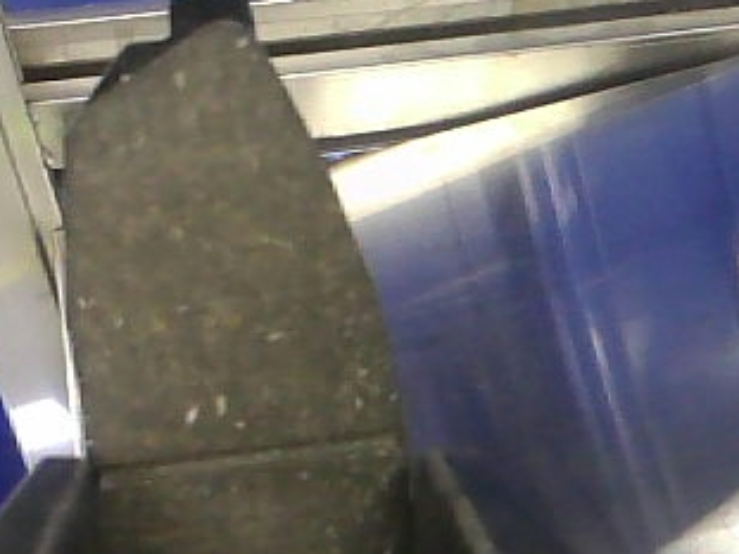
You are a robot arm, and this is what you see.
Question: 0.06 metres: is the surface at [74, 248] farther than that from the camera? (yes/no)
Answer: yes

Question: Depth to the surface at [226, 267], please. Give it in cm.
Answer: 11.7 centimetres

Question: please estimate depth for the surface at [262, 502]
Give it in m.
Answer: 0.113 metres

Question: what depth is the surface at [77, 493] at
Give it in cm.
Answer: 10.7 centimetres

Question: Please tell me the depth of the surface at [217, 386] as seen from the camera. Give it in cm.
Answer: 11.4 centimetres

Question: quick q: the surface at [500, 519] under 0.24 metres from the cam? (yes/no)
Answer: yes

